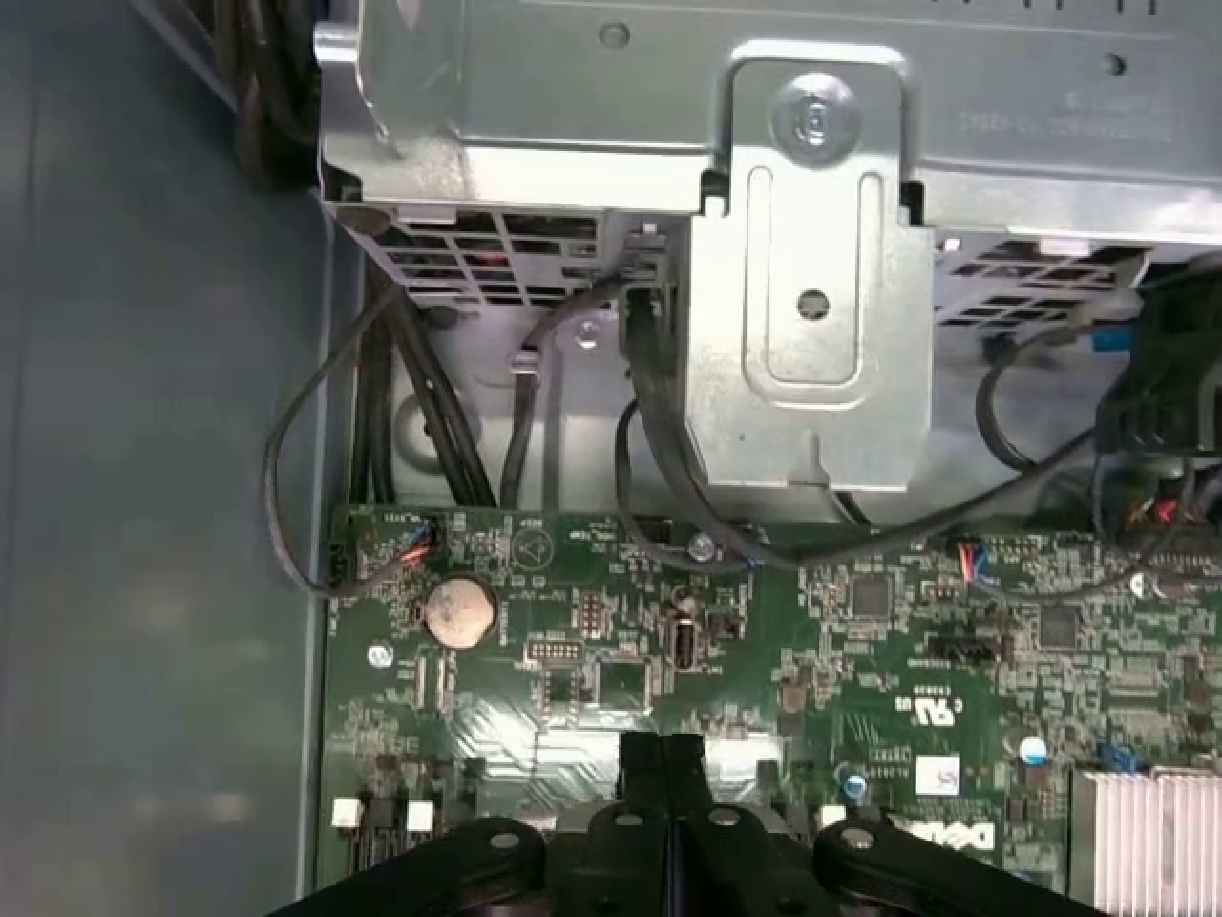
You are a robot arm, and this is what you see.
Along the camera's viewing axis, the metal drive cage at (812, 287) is 14.7 cm out.
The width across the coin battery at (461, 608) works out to 2.3 cm.
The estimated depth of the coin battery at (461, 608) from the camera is 21.9 cm.
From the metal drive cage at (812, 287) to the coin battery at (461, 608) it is 13.3 cm.
